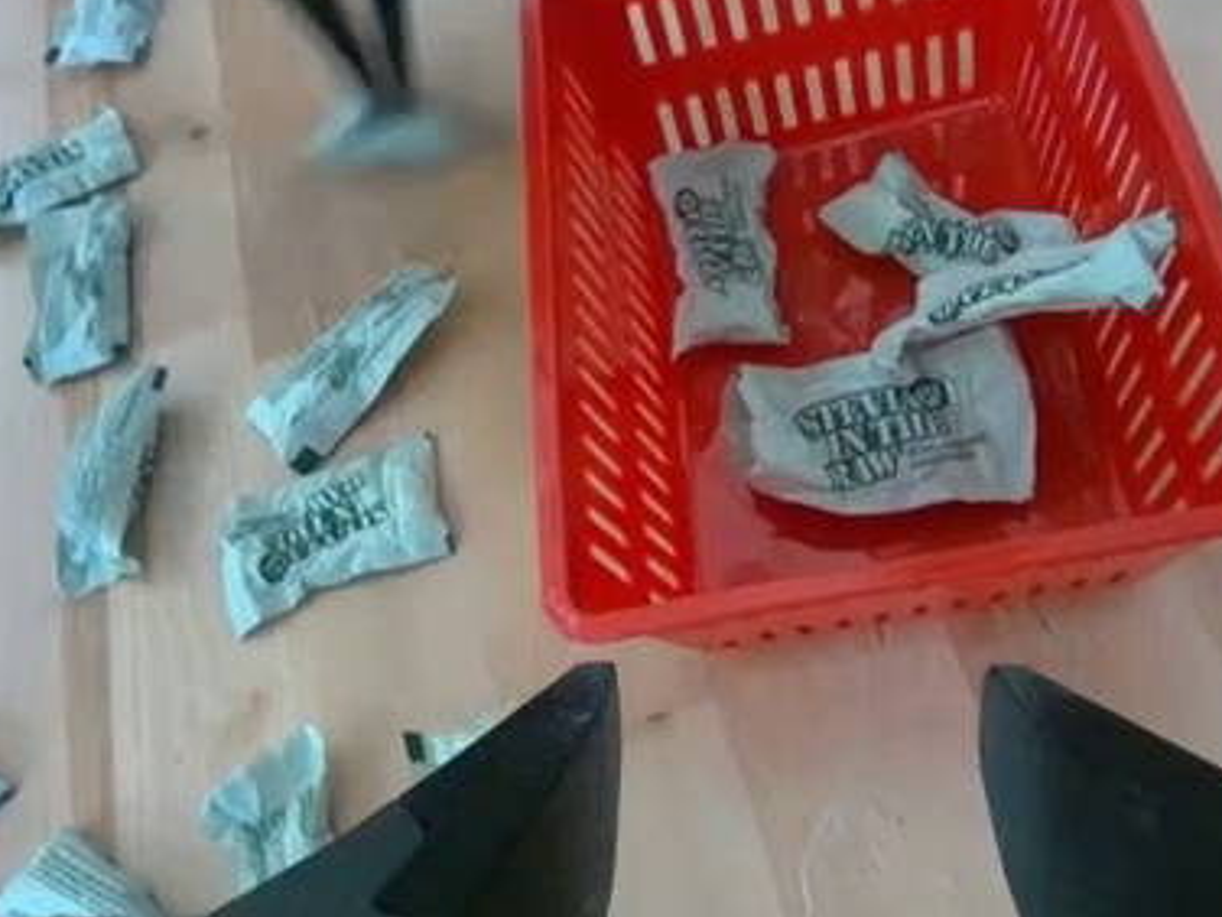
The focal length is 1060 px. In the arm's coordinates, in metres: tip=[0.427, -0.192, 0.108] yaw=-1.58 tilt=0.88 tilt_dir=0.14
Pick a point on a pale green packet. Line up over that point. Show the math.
Pale green packet: at (108, 463)
Going straight down, the gripper lands at: (854, 885)
Offset right in the picture ≈ -0.168 m
Offset up in the picture ≈ 0.098 m
Picture right, in the arm's axes = (cos(yaw), sin(yaw)) = (cos(-1.58), sin(-1.58)) = (-0.009, -1.000)
Picture up, in the arm's axes = (-sin(yaw), cos(yaw)) = (1.000, -0.009)
Move = offset right * picture right + offset up * picture up = -0.168 * (-0.009, -1.000) + 0.098 * (1.000, -0.009) = (0.100, 0.167) m
New position = tip + move = (0.427, -0.192) + (0.100, 0.167) = (0.527, -0.025) m
Length of the move = sqrt(0.100^2 + 0.167^2) = 0.195 m
Already lined up (within 0.02 m)? 0.195 >= 0.02, so no
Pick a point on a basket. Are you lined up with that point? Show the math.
Basket: at (953, 47)
Going straight down, the gripper lands at: (854, 885)
Offset right in the picture ≈ 0.035 m
Offset up in the picture ≈ 0.173 m
Picture right, in the arm's axes = (cos(yaw), sin(yaw)) = (cos(-1.58), sin(-1.58)) = (-0.009, -1.000)
Picture up, in the arm's axes = (-sin(yaw), cos(yaw)) = (1.000, -0.009)
Move = offset right * picture right + offset up * picture up = 0.035 * (-0.009, -1.000) + 0.173 * (1.000, -0.009) = (0.173, -0.037) m
New position = tip + move = (0.427, -0.192) + (0.173, -0.037) = (0.600, -0.229) m
Length of the move = sqrt(0.173^2 + (-0.037)^2) = 0.177 m
Lined up (within 0.02 m)? 0.177 >= 0.02, so no
